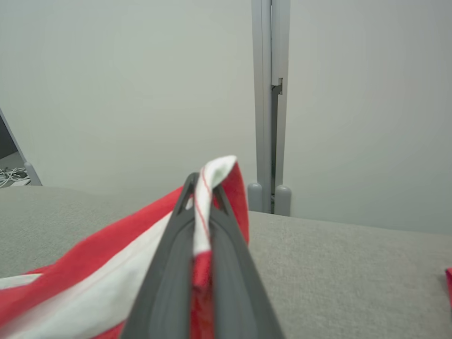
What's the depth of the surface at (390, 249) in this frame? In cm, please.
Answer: 26.4 cm.
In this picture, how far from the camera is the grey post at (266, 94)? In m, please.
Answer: 0.498 m.
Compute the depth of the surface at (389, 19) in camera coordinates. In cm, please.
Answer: 38.1 cm.
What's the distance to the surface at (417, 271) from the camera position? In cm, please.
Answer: 23.2 cm.
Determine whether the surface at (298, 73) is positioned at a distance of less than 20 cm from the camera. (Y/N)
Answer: N.
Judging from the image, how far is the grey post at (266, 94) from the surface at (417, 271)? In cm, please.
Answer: 38.6 cm.
